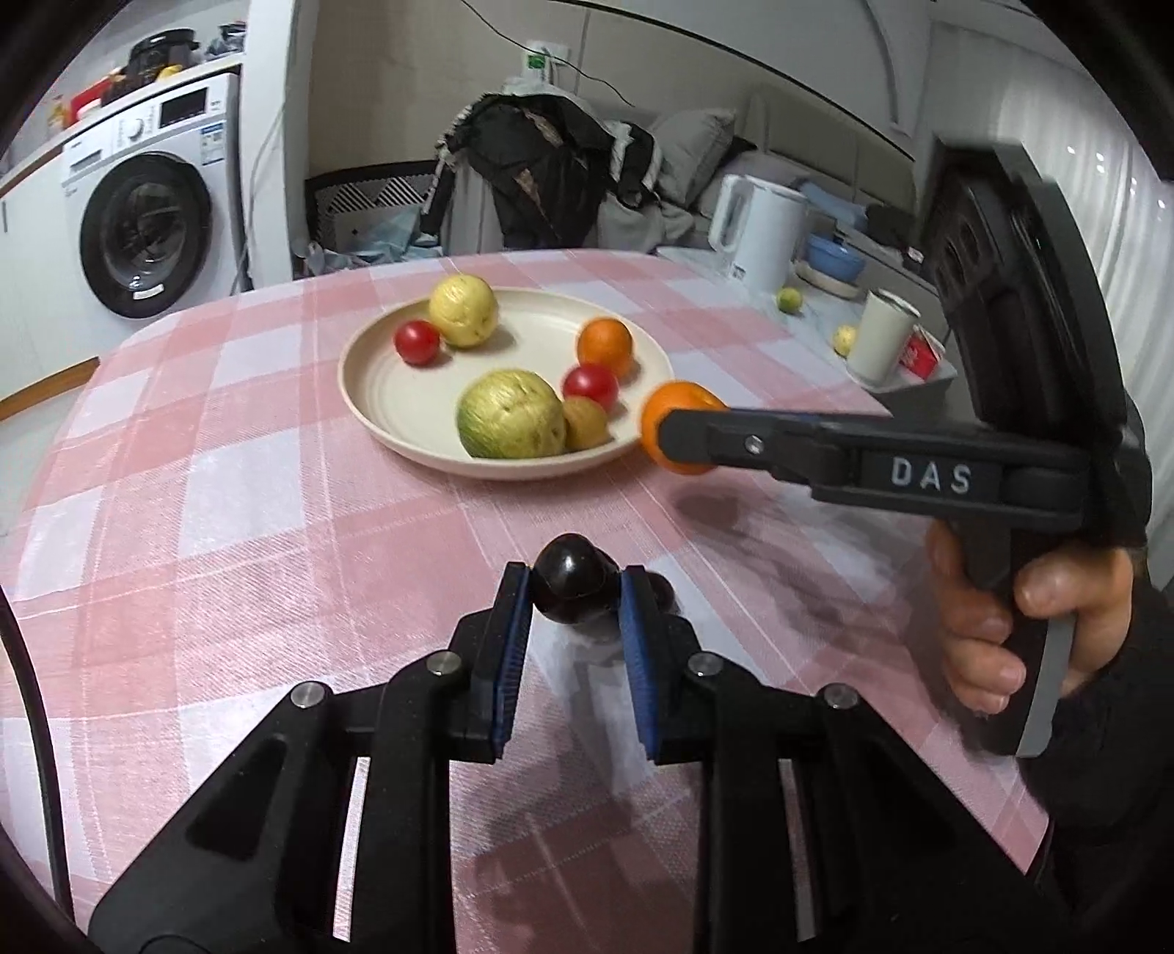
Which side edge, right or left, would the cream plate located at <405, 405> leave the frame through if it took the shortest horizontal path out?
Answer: left
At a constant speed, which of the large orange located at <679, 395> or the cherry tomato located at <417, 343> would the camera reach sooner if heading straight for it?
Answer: the large orange
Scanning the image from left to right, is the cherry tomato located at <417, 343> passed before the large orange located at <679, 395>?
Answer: yes
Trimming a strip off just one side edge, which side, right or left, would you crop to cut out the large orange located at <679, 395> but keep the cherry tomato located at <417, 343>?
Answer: right
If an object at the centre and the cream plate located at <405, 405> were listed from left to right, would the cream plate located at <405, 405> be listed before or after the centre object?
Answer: before
